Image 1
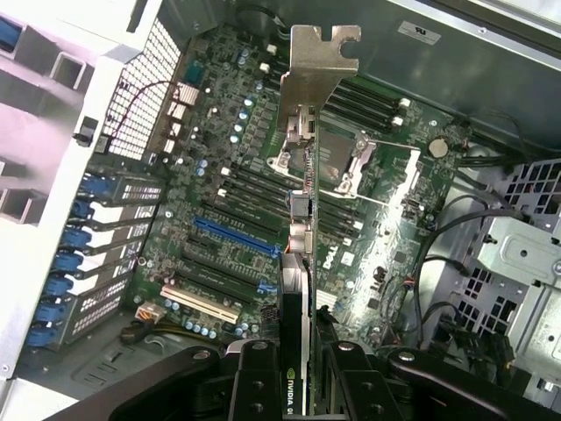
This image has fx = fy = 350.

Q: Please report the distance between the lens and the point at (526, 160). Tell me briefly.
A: Close to 36.6 centimeters.
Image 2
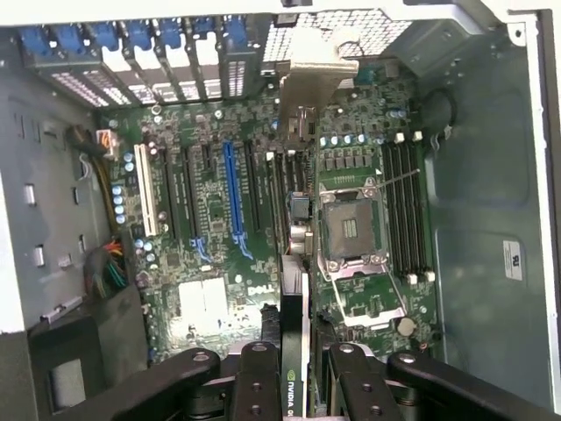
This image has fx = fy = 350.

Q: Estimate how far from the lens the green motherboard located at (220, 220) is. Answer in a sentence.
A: It's 34.5 centimeters away.
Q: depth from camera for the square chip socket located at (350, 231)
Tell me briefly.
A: About 36.2 centimeters from the camera.
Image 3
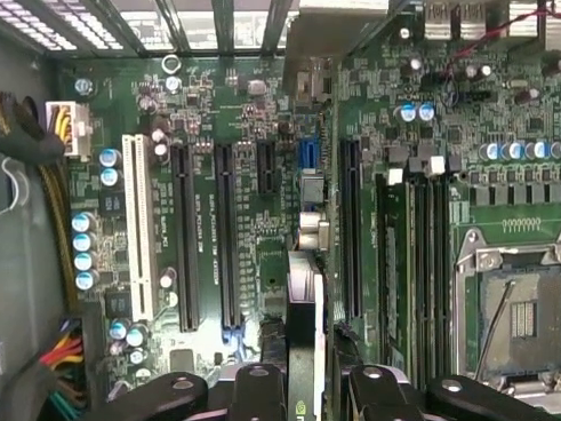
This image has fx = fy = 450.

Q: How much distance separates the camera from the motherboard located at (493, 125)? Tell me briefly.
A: Depth: 23.3 centimeters.
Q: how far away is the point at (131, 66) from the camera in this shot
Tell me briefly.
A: Approximately 21.3 centimeters.
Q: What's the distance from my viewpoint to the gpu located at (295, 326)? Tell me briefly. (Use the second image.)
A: Around 13.5 centimeters.
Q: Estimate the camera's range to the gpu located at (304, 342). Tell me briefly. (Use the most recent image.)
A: Estimated at 13.2 centimeters.
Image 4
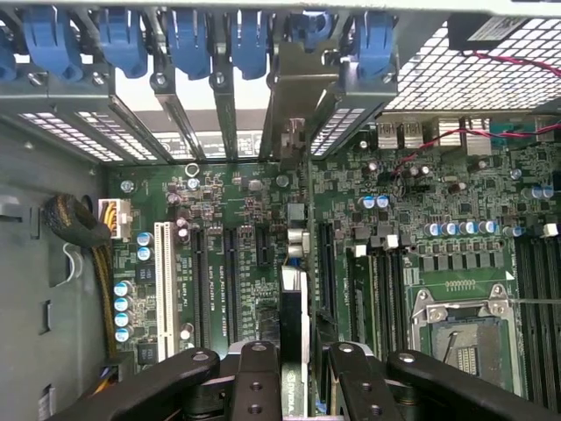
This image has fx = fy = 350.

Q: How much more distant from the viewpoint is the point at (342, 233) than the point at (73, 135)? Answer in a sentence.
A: The point at (342, 233) is 7.5 centimeters farther back.
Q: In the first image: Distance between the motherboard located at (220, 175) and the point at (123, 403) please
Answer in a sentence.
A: I get 30.4 centimeters.
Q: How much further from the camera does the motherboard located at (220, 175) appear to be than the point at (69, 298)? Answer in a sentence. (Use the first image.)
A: It's 10.1 centimeters deeper.
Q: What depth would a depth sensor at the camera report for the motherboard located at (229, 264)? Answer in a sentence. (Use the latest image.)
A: The motherboard located at (229, 264) sits about 22.3 centimeters away.
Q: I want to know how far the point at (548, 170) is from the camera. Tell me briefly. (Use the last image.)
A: About 25.2 centimeters.
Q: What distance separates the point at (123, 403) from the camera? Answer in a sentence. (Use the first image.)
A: It's about 7.8 centimeters away.
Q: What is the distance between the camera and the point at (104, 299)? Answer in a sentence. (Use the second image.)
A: It's roughly 25.8 centimeters from the lens.
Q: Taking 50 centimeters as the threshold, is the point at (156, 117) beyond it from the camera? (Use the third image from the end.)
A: no
